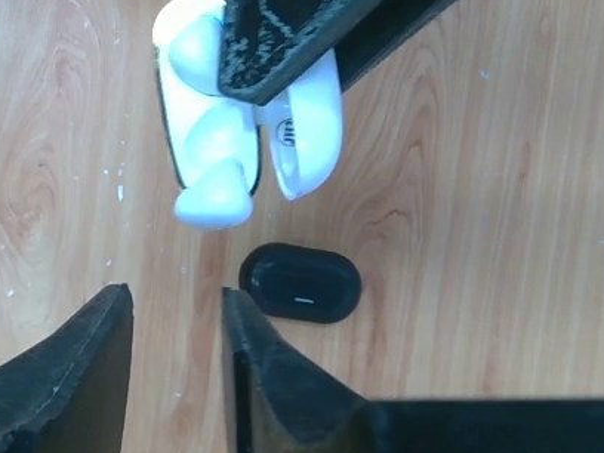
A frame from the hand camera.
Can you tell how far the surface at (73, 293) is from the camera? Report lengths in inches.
12.9 inches
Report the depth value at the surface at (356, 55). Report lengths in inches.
5.9 inches
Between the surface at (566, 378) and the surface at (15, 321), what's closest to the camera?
the surface at (15, 321)
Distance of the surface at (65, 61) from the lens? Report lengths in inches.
12.7 inches
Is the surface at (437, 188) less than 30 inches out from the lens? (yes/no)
yes
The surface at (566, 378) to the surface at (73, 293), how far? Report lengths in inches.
11.7 inches
